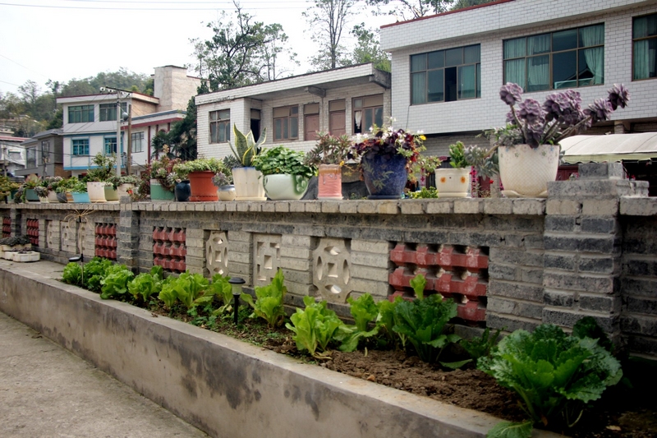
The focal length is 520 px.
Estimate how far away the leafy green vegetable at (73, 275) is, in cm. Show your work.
Opposite edges: (73, 262), (73, 284)
Actual size ≈ 31.6 cm
Apparent size = 284 - 262 = 22 px
Distance = focal length * actual size / apparent size = 520 * 31.6 / 22 = 746.9 cm
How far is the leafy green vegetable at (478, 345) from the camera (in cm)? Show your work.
Opposite edges: (467, 352), (500, 330)
Actual size ≈ 24.6 cm
Apparent size = sqrt((500 - 467)^2 + (352 - 330)^2) = 40 px
Distance = focal length * actual size / apparent size = 520 * 24.6 / 40 = 319.8 cm
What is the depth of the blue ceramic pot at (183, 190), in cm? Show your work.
Opposite edges: (182, 180), (182, 201)
Actual size ≈ 28.6 cm
Apparent size = 201 - 180 = 21 px
Distance = focal length * actual size / apparent size = 520 * 28.6 / 21 = 708.2 cm
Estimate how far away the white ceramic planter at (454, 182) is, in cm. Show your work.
Opposite edges: (435, 182), (470, 182)
Actual size ≈ 25.3 cm
Apparent size = 470 - 435 = 35 px
Distance = focal length * actual size / apparent size = 520 * 25.3 / 35 = 375.9 cm
